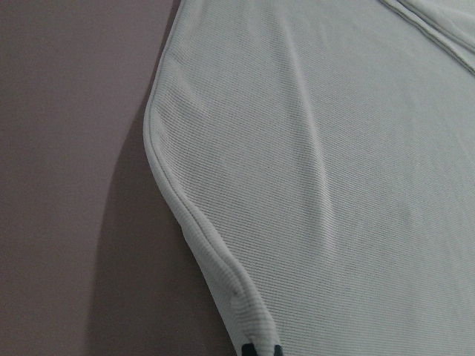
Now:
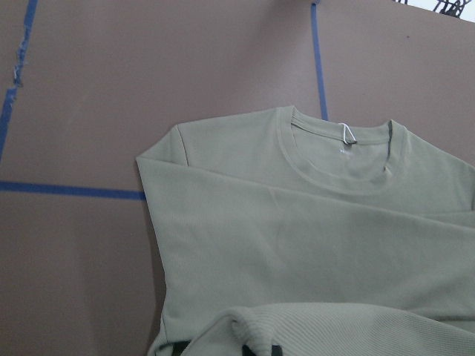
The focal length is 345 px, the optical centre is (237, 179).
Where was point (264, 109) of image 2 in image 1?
out of view
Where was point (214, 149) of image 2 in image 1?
out of view
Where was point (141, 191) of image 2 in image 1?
out of view
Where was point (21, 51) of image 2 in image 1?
out of view
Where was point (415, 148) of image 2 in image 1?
out of view
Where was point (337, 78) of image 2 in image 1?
out of view
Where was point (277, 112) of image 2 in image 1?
out of view
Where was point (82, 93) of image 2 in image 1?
out of view
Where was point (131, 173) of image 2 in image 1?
out of view
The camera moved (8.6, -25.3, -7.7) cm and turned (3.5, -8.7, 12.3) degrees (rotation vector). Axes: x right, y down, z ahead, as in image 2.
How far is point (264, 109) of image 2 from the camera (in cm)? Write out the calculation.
Same point in image 1: out of view, so can't triangulate
Depth ~ 47.7 cm
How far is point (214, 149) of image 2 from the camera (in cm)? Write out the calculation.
Same point in image 1: out of view, so can't triangulate
Depth ~ 43.5 cm
